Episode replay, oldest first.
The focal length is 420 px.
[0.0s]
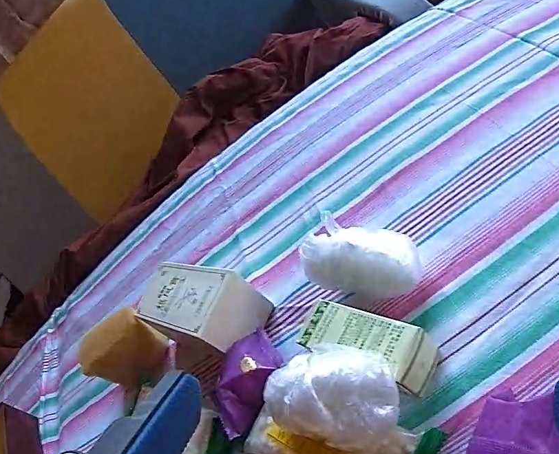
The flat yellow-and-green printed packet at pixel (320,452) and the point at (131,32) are 37.6 in apart.
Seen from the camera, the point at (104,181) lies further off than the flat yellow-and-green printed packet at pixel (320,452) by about 32.0 in.
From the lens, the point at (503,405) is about 5.5 in away.
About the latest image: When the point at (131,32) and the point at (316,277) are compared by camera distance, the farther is the point at (131,32).
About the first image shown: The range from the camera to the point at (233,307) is 11.0 in.
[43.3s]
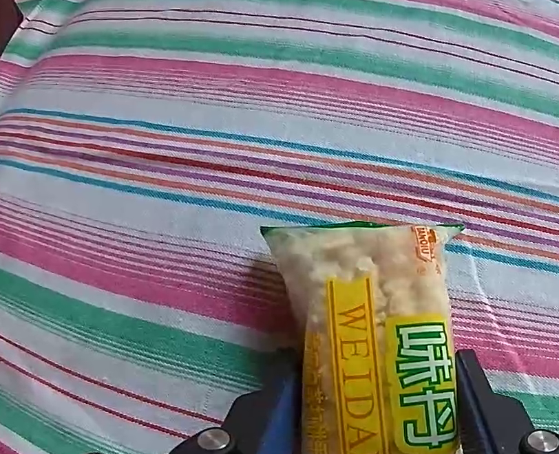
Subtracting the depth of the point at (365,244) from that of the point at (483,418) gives -1.4 in.
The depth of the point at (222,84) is 7.0 in.
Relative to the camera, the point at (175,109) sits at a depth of 6.9 in.
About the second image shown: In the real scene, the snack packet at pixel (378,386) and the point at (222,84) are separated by 5.5 in, point to point.
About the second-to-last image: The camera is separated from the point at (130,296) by 17.4 in.
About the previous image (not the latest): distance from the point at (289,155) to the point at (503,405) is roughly 12.7 in
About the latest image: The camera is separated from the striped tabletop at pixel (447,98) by 6.4 in.
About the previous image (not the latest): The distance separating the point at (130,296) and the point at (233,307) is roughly 8.4 in.
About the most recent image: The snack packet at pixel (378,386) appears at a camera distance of 3.8 in.
